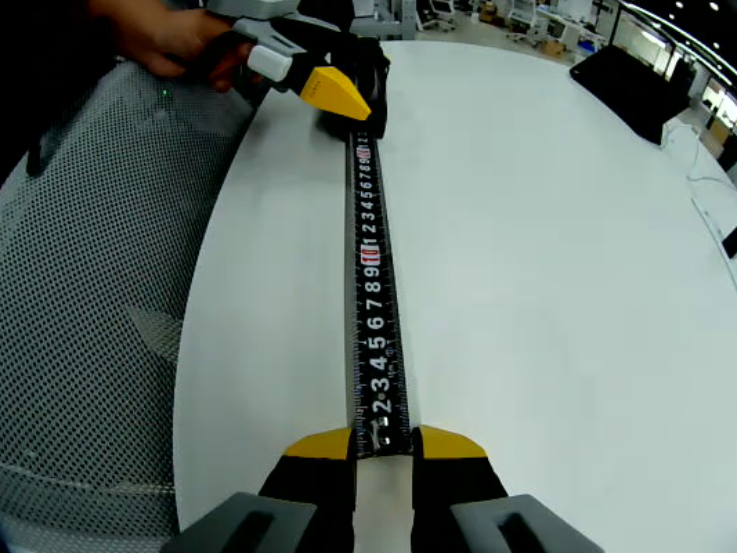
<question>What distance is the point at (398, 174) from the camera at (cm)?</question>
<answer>20.8cm</answer>
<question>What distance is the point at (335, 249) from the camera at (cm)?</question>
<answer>17.7cm</answer>
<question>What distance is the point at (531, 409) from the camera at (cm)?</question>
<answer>12.2cm</answer>
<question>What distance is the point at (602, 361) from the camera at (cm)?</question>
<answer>12.9cm</answer>
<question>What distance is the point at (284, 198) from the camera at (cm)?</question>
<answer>20.4cm</answer>
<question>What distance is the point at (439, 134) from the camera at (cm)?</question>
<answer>23.6cm</answer>
